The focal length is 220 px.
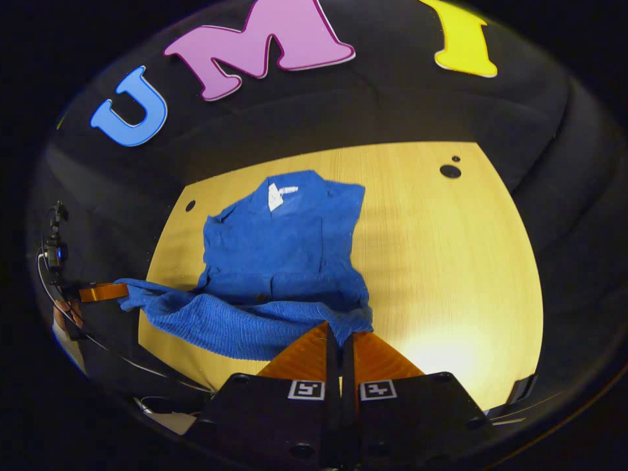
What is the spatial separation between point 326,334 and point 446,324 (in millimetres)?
275

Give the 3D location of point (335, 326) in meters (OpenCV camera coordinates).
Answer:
(0.013, 0.065, 0.119)

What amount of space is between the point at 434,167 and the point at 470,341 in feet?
1.497

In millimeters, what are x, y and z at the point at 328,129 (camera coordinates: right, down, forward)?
(35, -324, 496)

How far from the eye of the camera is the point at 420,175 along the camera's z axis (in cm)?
44.1

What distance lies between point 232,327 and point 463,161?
0.628 m

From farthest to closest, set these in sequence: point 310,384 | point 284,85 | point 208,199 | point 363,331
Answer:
1. point 208,199
2. point 284,85
3. point 363,331
4. point 310,384

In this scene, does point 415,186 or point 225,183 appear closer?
point 415,186

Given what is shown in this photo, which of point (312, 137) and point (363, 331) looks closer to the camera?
point (363, 331)

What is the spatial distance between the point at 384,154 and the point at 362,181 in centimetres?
13.5

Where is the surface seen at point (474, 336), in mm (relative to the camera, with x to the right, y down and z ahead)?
(264, 190, 229)

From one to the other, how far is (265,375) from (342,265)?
30.3cm

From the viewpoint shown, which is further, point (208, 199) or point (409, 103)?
point (208, 199)

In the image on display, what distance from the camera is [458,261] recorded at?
0.310m

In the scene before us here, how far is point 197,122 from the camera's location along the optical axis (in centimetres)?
43.7

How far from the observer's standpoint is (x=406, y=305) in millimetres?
306

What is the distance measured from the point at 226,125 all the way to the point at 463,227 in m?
0.651

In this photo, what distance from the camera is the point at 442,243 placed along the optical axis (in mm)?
340

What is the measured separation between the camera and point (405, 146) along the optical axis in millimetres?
509

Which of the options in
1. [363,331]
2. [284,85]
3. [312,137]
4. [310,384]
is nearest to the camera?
[310,384]

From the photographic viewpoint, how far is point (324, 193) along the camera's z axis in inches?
18.95

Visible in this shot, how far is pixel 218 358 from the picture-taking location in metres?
0.353

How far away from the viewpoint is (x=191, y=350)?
0.386 m
